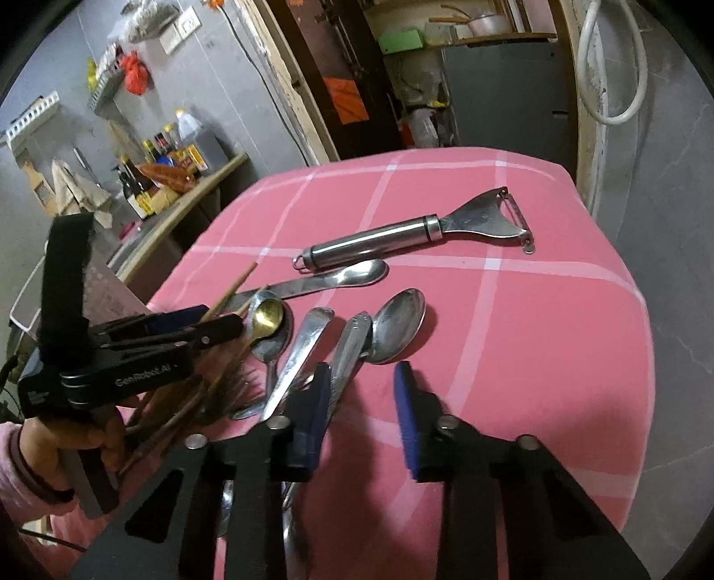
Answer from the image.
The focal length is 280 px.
**Does pixel column 503, row 374 appear deeper in the image than pixel column 379, row 232? Format: JSON**
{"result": false}

**What distance is pixel column 139, row 289 from the camera at? [cm] A rough figure will do. Format: JSON**
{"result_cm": 54}

**Give the 3D distance separating pixel column 139, row 289 and pixel column 335, row 227. [cm] A rough figure will do. Format: JSON**
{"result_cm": 64}

